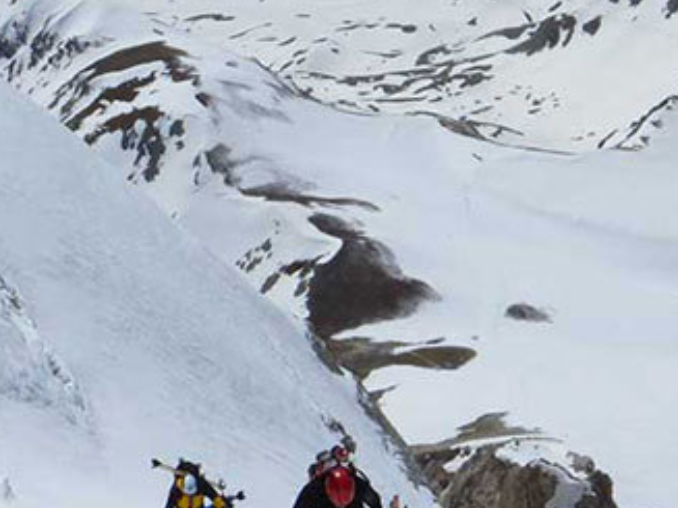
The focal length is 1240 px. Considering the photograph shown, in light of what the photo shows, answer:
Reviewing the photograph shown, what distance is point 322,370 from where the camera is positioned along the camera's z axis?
55.5 metres

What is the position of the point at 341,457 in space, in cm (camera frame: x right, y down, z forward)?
(3, 274, 1686)

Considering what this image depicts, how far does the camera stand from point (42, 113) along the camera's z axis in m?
55.8

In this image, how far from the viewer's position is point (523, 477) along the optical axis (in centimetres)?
5466

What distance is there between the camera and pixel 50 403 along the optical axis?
3403 cm

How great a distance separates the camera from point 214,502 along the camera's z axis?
23.2 metres

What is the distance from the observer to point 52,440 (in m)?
32.1

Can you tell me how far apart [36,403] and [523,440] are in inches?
1243

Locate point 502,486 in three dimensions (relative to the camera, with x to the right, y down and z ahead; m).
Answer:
(7.30, 10.30, 55.37)

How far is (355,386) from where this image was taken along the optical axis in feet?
188

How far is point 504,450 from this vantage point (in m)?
57.4

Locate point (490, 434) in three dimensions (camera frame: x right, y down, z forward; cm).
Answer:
(855, 1014, 7005)

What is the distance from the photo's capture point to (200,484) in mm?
23659
